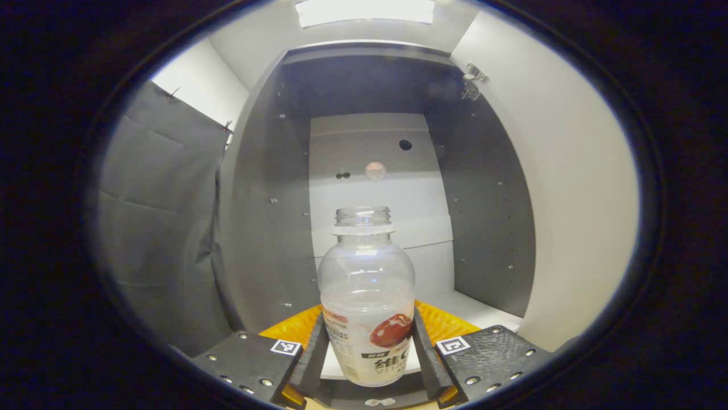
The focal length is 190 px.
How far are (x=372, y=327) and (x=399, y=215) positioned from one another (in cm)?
35.2

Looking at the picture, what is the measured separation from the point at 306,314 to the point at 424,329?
0.084m

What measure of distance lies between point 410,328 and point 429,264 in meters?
0.345

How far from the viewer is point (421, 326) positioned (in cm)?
8.8

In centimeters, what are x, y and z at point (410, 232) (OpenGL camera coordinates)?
(10.9, -6.4, -41.2)

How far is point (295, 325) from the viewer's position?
0.298 feet

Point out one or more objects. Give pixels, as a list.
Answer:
- bottle (367,307)
- cabinet (267,228)

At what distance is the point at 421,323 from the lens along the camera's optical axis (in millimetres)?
91

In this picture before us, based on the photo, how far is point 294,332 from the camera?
0.270 ft

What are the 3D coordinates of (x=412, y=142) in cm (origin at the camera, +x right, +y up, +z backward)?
(13.0, 19.8, -44.7)

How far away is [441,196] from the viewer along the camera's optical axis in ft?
1.411

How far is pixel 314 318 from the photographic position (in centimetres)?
10.6

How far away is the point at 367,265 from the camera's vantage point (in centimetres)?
9.3

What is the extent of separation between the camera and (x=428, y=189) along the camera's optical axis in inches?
17.00
